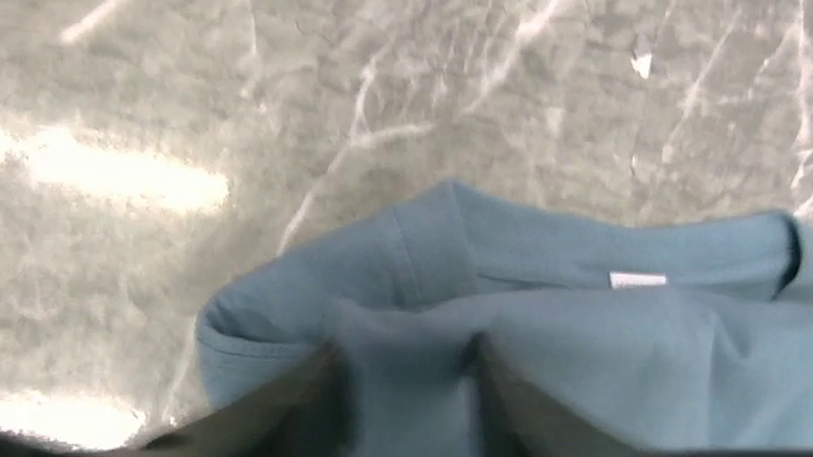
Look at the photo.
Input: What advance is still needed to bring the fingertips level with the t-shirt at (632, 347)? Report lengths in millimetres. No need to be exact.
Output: It's 18 millimetres.
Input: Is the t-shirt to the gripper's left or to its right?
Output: Easy: right.
